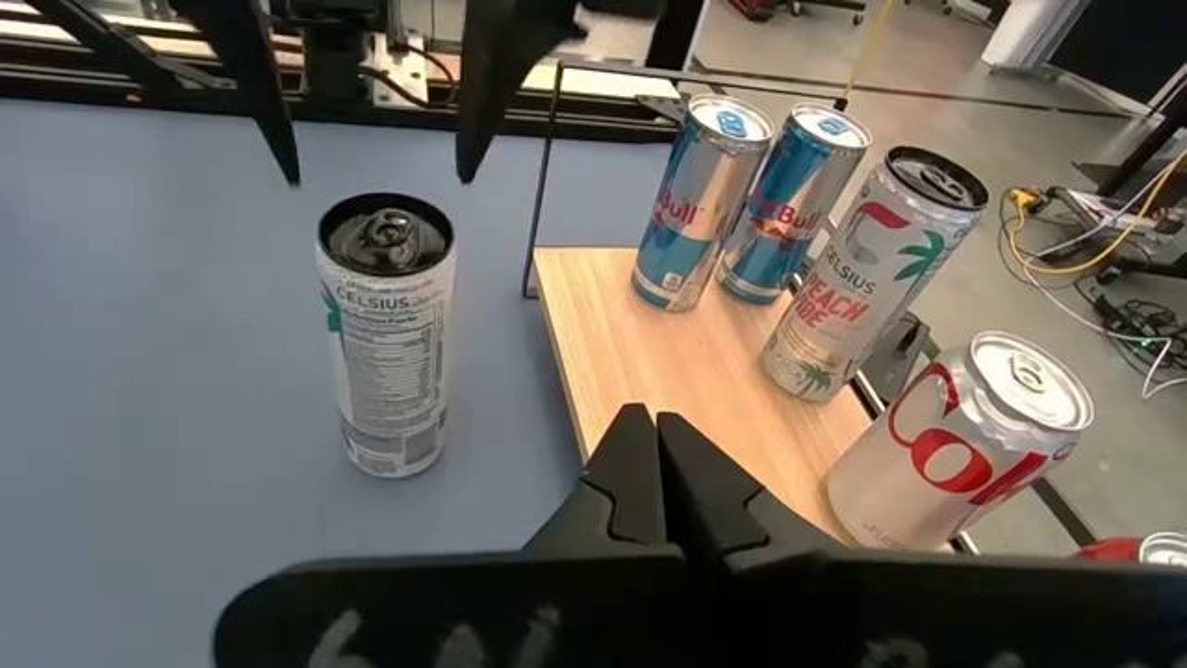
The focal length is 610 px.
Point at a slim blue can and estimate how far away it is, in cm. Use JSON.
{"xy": [818, 151], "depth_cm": 35.8}
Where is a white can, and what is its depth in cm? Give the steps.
Pixel: (384, 232)
Edges: (329, 334), (444, 334)
Size in pixels = 444 − 329 = 115 px
Physical size ≈ 4.9 cm
Distance from the camera = focal length × physical size ÷ size in pixels = 610 × 4.9 ÷ 115 = 26.0 cm
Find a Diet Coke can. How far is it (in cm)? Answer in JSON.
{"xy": [987, 418], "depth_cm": 24.9}
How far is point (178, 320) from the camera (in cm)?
38.5
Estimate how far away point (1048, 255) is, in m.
2.49
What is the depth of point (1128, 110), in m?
4.19
